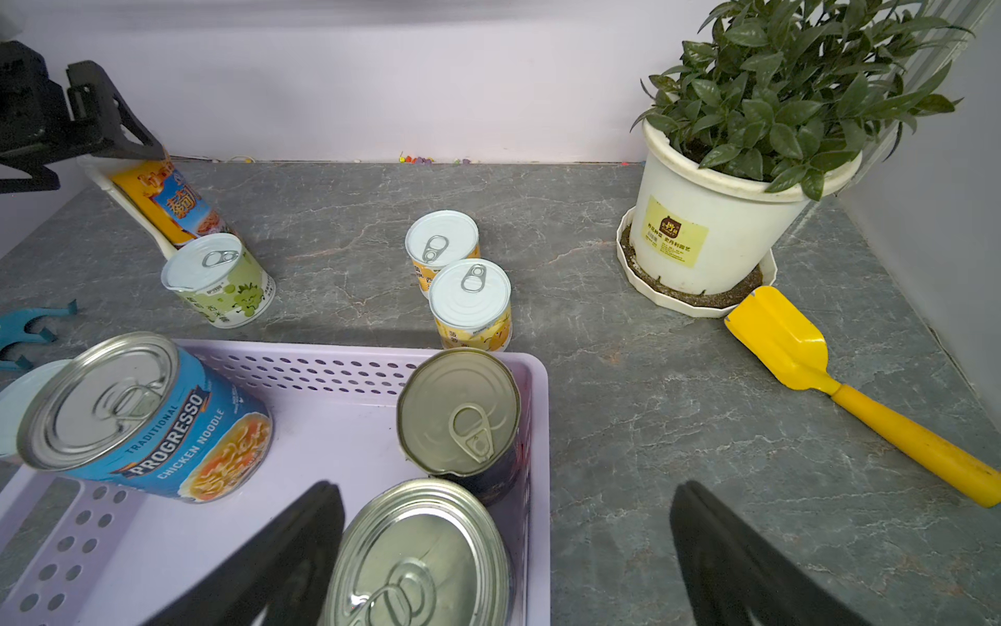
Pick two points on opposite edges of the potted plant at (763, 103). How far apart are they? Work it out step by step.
Physical size ≈ 15.6 cm
Edge pixels: (712, 40), (834, 191)
Size in pixels = √((834 - 712)² + (191 - 40)²) = 194 px
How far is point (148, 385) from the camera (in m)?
0.23
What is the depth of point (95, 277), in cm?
43.7
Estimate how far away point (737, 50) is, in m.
0.26
